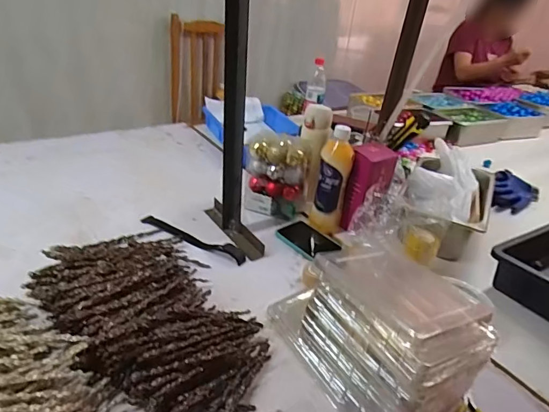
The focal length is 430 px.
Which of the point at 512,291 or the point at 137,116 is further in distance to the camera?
the point at 137,116

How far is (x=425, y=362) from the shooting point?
0.44 meters

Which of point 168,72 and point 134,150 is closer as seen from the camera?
point 134,150

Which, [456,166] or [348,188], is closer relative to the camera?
[348,188]

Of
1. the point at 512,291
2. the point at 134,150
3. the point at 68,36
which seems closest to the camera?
the point at 512,291

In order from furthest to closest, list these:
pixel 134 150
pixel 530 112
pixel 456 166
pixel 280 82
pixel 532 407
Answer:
pixel 280 82
pixel 530 112
pixel 134 150
pixel 456 166
pixel 532 407

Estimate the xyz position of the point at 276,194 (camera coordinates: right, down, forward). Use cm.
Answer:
(0.4, -2.4, 88.6)

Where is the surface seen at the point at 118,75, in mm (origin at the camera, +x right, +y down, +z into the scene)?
(-704, -587, 1926)

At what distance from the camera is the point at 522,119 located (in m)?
1.51

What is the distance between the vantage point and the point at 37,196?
0.87 metres

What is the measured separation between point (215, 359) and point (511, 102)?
1.57 metres

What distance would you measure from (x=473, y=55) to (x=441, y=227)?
1.77 meters

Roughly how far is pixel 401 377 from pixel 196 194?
0.61 m

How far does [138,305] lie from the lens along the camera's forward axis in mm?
564

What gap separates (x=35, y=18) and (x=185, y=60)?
62.3 cm

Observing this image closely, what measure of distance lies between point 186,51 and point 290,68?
1.990 feet

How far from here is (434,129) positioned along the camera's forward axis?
137.5 centimetres

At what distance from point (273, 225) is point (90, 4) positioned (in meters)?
1.44

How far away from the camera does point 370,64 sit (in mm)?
2526

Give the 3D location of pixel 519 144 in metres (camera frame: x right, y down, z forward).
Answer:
(0.826, -0.207, 1.443)

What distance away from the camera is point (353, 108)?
1.40 meters

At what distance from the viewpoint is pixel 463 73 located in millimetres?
2162

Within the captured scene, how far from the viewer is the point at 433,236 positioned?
72.5cm
